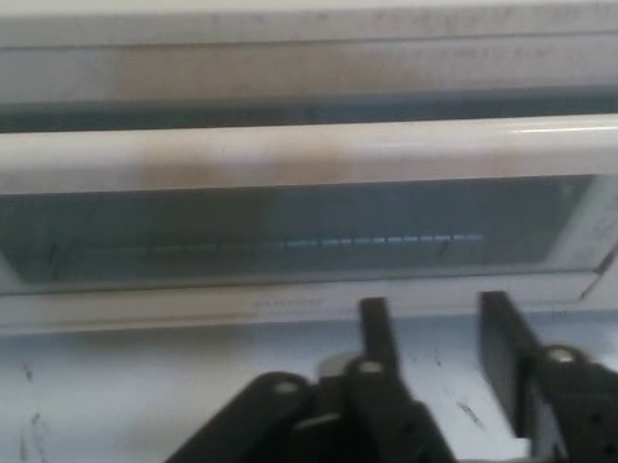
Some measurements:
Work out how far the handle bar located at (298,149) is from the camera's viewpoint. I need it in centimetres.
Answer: 26.7 centimetres
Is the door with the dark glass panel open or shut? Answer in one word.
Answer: Shut
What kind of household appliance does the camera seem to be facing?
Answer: A white oven
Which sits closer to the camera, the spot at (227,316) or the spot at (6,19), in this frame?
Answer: the spot at (6,19)
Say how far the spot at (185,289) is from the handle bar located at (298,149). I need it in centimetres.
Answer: 24.2 centimetres
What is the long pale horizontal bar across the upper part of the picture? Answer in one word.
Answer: Handle
